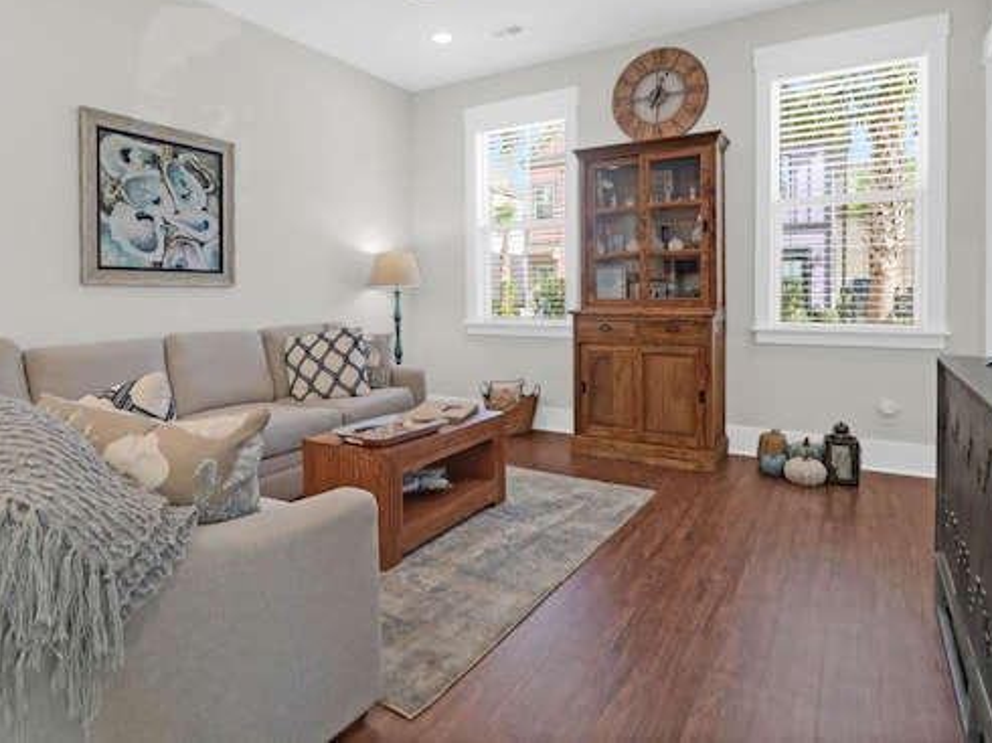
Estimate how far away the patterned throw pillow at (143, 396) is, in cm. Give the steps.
Opposite edges: (101, 396), (173, 396)
Real size ≈ 28.3 cm
Size in the image = 173 − 101 = 72 px
Focal length ≈ 640 px
Distance = focal length × real size / size in the image = 640 × 28.3 / 72 = 251.6 cm
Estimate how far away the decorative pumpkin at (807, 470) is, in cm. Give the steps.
Opposite edges: (783, 472), (827, 472)
Real size ≈ 24.1 cm
Size in the image = 827 − 783 = 44 px
Distance = focal length × real size / size in the image = 640 × 24.1 / 44 = 350.5 cm
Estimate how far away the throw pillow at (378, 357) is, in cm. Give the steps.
Opposite edges: (379, 333), (381, 388)
Real size ≈ 36.4 cm
Size in the image = √((381 − 379)² + (388 − 333)²) = 55 px
Distance = focal length × real size / size in the image = 640 × 36.4 / 55 = 423.6 cm
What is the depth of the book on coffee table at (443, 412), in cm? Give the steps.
Opposite edges: (408, 412), (477, 413)
Real size ≈ 32.9 cm
Size in the image = √((477 − 408)² + (413 − 412)²) = 69 px
Distance = focal length × real size / size in the image = 640 × 32.9 / 69 = 305.2 cm
